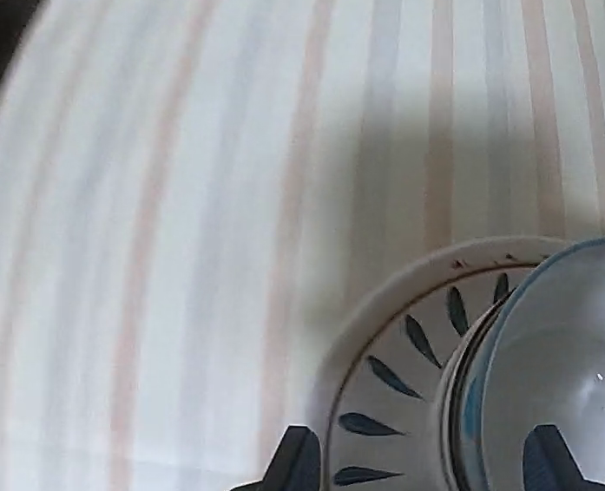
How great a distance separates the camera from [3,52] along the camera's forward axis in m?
0.354

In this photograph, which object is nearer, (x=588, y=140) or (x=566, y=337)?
(x=566, y=337)

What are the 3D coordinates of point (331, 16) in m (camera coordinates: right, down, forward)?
(0.013, -0.150, 0.323)

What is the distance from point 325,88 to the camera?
1.003 ft

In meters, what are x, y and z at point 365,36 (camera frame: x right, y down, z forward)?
(0.035, -0.133, 0.316)

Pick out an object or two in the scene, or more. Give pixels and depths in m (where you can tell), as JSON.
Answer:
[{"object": "striped cloth", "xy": [259, 144], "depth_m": 0.297}, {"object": "larger white plate", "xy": [352, 337]}, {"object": "blue-leaf plate", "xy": [390, 474]}]

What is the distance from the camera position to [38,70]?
13.42 inches

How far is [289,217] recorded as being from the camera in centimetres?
28.1

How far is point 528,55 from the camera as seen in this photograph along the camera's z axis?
0.991 ft

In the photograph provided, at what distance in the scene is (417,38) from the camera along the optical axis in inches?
12.28

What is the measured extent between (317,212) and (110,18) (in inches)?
8.84

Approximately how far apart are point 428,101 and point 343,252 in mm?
105

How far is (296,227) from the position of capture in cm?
27.9

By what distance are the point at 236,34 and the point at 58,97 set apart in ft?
0.424

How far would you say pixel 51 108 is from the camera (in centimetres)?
32.7

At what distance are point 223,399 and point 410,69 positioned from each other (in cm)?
21.6

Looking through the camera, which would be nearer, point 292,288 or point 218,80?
point 292,288
